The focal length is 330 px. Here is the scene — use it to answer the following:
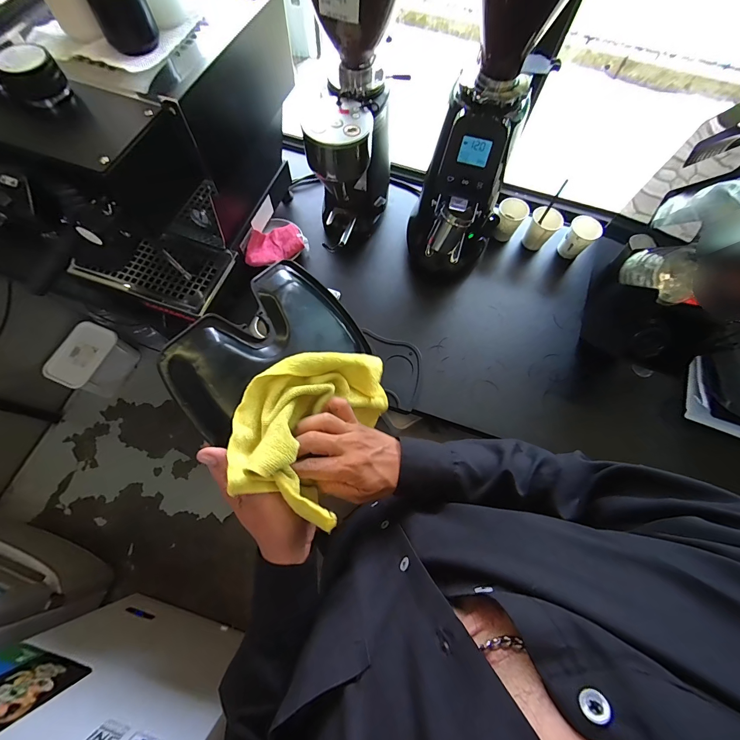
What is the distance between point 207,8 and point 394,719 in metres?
0.865

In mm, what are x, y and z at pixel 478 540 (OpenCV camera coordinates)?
(91, 143, 279)

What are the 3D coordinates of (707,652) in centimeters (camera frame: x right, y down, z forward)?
(16.6, 13.9, 16.4)

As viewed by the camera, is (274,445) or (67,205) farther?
(67,205)

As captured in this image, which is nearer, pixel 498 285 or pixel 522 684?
pixel 522 684

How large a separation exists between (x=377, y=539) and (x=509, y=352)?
52.3cm

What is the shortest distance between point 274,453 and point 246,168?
0.655m

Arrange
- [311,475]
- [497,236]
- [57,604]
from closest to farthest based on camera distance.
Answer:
[311,475], [497,236], [57,604]

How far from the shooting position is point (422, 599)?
0.807 feet

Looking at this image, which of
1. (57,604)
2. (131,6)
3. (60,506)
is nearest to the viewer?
(131,6)

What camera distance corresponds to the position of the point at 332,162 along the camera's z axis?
0.598m

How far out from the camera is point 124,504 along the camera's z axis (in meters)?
1.456

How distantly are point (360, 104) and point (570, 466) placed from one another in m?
0.649

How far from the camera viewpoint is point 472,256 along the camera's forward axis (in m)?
0.793

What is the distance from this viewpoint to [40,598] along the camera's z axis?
1022 mm

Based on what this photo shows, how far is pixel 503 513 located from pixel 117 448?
1789 millimetres

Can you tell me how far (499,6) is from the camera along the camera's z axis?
42.9cm

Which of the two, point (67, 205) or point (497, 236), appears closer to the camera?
point (67, 205)

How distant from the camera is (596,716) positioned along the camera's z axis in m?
0.146

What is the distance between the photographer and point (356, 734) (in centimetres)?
19.0

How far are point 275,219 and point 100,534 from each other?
5.010ft

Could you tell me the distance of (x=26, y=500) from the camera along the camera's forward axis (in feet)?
4.798

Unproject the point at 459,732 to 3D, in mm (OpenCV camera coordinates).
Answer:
(43, 176, 162)
